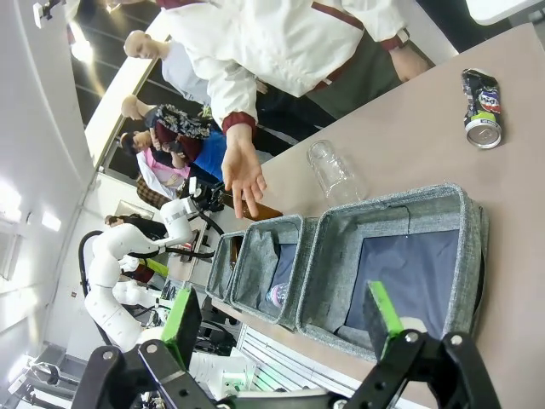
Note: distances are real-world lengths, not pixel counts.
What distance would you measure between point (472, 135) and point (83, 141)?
5.386 meters

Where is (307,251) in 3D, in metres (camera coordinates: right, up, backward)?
(0.066, -0.077, -0.577)

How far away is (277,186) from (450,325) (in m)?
0.803

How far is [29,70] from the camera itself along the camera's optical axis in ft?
6.647

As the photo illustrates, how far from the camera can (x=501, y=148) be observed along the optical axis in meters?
0.350

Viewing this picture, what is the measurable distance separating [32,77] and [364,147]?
10.352 ft

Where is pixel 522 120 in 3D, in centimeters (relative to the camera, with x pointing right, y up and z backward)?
(35.4, 12.8, -32.2)

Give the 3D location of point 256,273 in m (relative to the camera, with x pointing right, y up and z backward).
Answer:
(-0.045, -0.174, -0.840)

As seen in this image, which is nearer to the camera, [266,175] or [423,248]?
[423,248]

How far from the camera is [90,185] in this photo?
5.383 m

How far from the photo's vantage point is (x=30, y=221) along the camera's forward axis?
9.775 ft

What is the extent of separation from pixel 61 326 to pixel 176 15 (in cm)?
560.5

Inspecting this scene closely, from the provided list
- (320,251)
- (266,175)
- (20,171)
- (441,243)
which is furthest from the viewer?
(20,171)

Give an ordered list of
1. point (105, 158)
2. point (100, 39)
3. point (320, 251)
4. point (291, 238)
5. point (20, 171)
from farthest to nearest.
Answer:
point (105, 158)
point (100, 39)
point (20, 171)
point (291, 238)
point (320, 251)

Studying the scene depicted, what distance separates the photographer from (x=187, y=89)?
1.641 metres

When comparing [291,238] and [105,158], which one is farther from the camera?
[105,158]

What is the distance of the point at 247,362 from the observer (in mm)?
1038

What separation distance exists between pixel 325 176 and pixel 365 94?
1.065ft

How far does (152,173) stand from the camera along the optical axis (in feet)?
9.537

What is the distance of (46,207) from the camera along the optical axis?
3.438 meters

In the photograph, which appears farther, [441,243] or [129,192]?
[129,192]

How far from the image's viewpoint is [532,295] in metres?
0.253

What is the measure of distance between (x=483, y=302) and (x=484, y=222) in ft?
0.339
